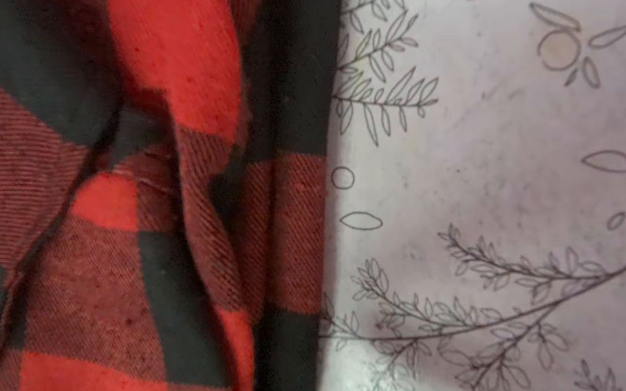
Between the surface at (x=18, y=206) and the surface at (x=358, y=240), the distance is 80 millimetres.
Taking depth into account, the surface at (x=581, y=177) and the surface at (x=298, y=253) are 67 millimetres apart.
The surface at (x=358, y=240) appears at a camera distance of 118 millimetres.
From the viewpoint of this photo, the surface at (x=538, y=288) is 98 millimetres away.
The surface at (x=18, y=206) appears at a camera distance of 112 millimetres.
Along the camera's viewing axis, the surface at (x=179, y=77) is 100 millimetres out.
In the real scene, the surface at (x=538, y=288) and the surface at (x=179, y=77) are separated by 88 millimetres, point to point.
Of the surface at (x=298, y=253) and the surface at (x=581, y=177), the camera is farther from the surface at (x=298, y=253).
